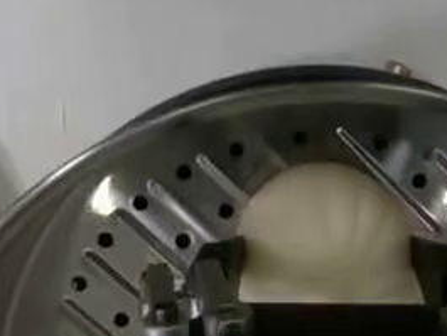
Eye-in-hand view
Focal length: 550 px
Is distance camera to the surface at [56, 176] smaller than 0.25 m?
yep
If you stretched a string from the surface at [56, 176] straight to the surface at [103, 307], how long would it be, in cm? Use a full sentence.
The vector from the surface at [56, 176] to the surface at [103, 307] has a length of 10.2 cm.
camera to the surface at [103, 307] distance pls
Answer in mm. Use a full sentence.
From where the picture was taken, the surface at [103, 307] is about 259 mm away.
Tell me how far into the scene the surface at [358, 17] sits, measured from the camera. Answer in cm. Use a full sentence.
The surface at [358, 17] has a depth from the camera of 36.0 cm.
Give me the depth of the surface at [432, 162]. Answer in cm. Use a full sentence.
Seen from the camera, the surface at [432, 162] lies at a depth of 23.7 cm.
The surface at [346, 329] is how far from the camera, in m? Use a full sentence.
From the lens, the surface at [346, 329] is about 0.153 m away.
